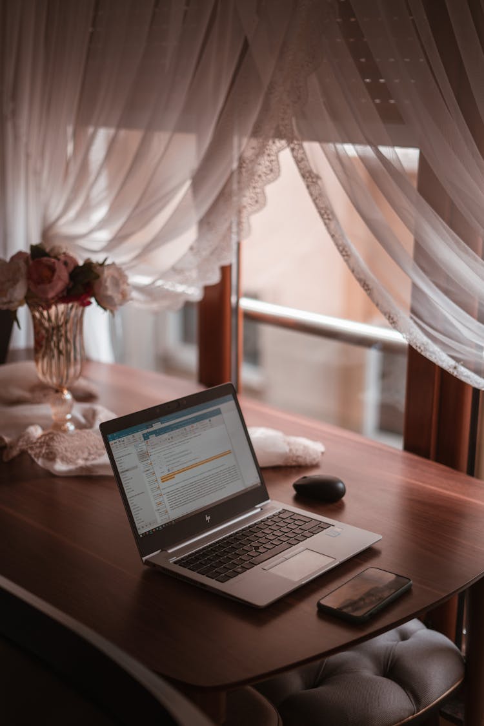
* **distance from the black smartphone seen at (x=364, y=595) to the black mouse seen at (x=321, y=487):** 0.3 meters.
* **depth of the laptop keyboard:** 1.7 meters.
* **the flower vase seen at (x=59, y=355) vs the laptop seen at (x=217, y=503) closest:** The laptop.
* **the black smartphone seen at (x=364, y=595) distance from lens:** 1.6 meters.
